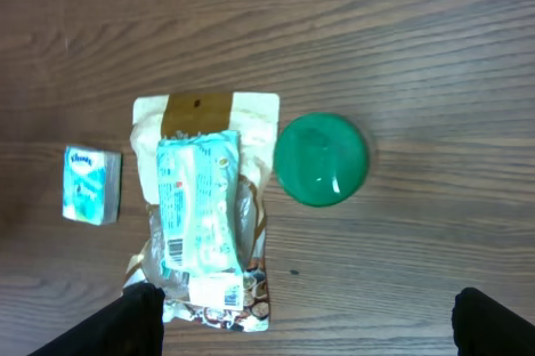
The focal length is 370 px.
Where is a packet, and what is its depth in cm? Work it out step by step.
Pixel: (187, 114)
Endpoints: (195, 321), (206, 94)
Apparent size = sqrt((206 - 195)^2 + (321 - 94)^2) = 227 px
True size: about 21.8 cm
Distance from the camera = focal length * true size / apparent size = 370 * 21.8 / 227 = 35.5 cm
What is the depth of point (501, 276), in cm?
30.9
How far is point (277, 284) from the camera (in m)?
0.360
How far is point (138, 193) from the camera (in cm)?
39.1
